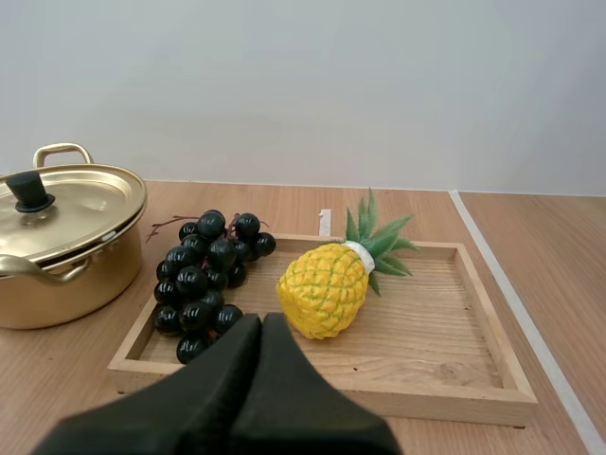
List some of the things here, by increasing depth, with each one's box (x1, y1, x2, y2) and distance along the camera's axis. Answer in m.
1. yellow toy pineapple: [276, 191, 417, 339], 0.236 m
2. gold metal pot: [0, 143, 147, 329], 0.251 m
3. wooden tray: [109, 235, 537, 427], 0.264 m

